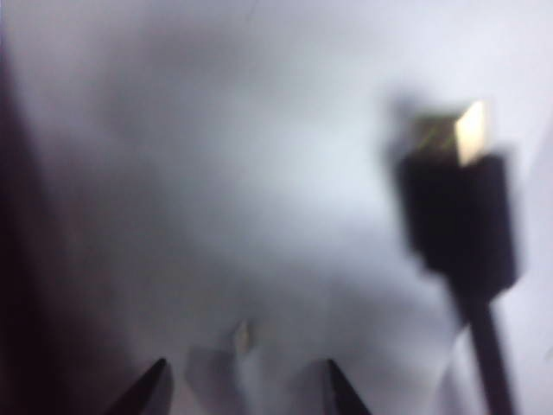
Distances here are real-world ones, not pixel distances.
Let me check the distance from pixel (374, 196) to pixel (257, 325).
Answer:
4.6 cm.
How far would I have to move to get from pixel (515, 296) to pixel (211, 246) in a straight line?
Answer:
7.8 cm.
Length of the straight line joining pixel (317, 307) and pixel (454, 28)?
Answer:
7.5 cm.
